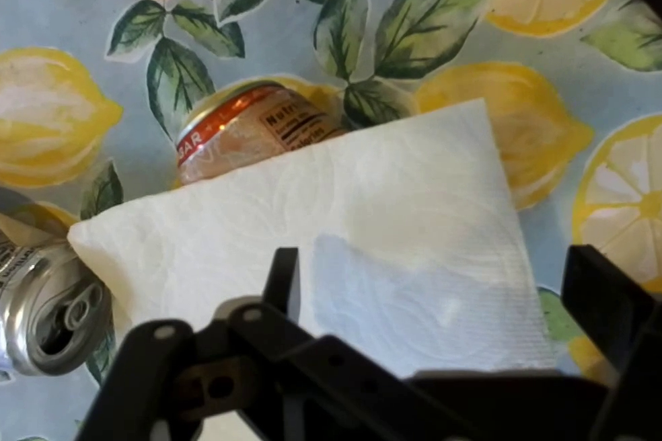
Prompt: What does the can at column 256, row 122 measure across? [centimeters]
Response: About 2.8 cm, judging by the image.

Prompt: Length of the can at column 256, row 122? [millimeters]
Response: It comes to about 54 mm.

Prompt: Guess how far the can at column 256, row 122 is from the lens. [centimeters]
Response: It's 17.8 cm away.

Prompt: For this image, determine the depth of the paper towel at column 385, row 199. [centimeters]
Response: It's roughly 16.2 cm from the lens.

